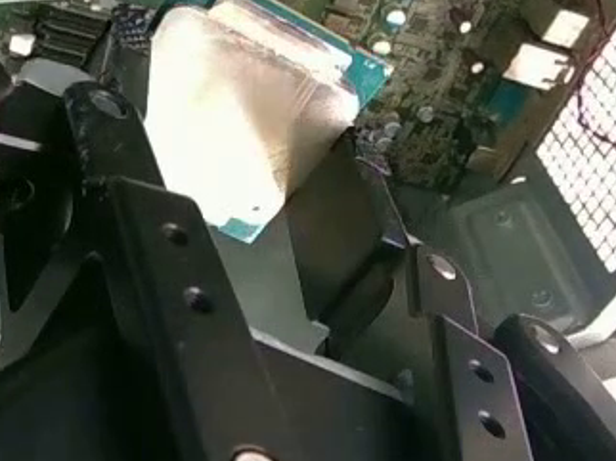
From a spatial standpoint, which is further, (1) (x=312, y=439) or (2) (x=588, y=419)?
(2) (x=588, y=419)

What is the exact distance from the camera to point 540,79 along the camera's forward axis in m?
0.328

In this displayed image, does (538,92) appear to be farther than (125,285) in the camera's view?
Yes

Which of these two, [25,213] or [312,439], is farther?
[25,213]

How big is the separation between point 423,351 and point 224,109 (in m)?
0.061

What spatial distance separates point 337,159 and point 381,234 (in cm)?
2.4

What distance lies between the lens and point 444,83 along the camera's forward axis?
358mm

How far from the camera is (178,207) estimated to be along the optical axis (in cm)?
8.9

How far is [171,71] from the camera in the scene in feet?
0.443

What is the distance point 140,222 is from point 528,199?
27.2 cm

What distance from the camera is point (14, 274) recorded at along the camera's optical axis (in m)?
0.104

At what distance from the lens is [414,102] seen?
363 mm

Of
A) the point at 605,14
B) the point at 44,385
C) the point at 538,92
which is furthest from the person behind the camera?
the point at 538,92

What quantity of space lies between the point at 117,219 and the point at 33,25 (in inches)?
9.83

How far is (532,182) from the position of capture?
34.0cm

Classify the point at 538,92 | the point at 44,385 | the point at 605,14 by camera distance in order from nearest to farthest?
the point at 44,385 → the point at 605,14 → the point at 538,92

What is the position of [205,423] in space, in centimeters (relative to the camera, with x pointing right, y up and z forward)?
(-0.9, -1.6, 6.5)

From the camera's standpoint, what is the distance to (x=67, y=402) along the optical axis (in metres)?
0.068

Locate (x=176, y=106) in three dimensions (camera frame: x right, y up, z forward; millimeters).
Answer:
(-24, 23, 136)

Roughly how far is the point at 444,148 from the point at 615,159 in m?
0.098

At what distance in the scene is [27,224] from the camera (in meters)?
0.104

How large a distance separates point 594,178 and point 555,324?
0.060m

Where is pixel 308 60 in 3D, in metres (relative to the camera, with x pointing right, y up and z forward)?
(0.000, 0.033, 0.145)
